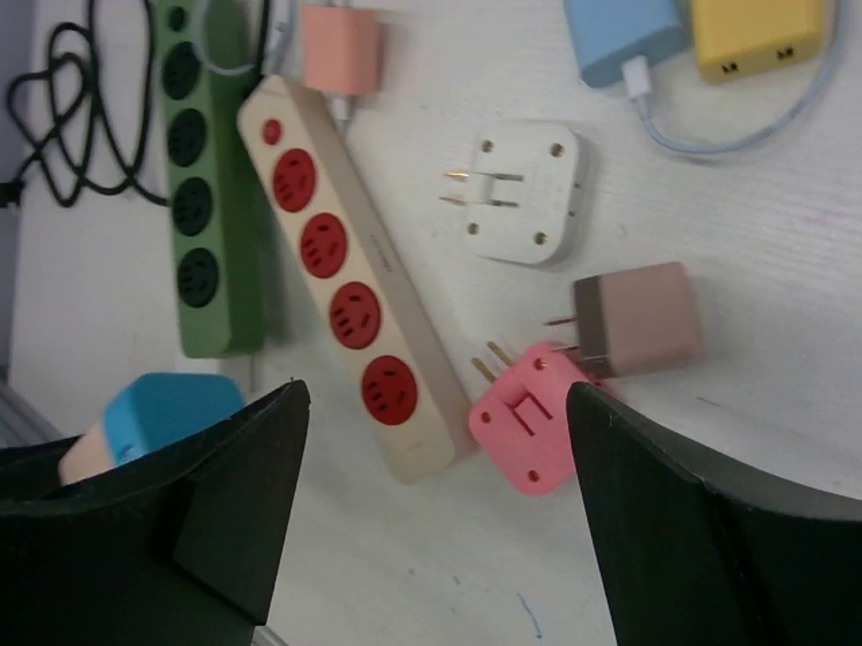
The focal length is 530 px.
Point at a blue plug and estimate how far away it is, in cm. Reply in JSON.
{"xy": [614, 32], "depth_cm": 21.0}
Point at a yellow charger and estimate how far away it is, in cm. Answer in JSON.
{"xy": [744, 37], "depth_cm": 18.8}
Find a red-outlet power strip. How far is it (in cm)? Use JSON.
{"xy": [357, 281], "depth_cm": 28.2}
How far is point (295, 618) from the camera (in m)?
0.369
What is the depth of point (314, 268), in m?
0.297
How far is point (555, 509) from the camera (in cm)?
26.1
